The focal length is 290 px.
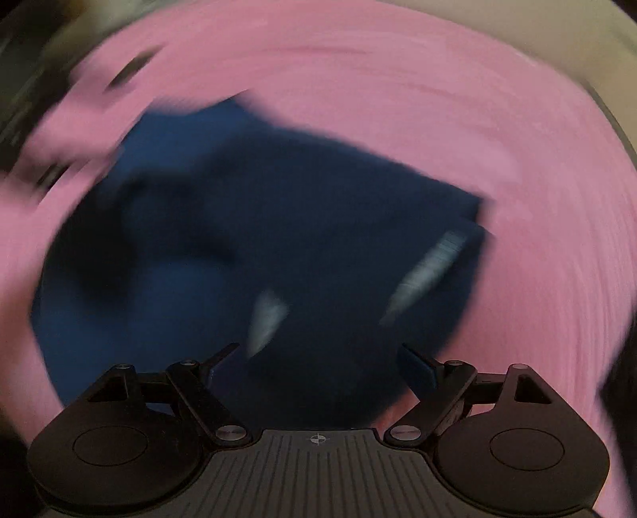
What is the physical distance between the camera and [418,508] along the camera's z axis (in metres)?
0.04
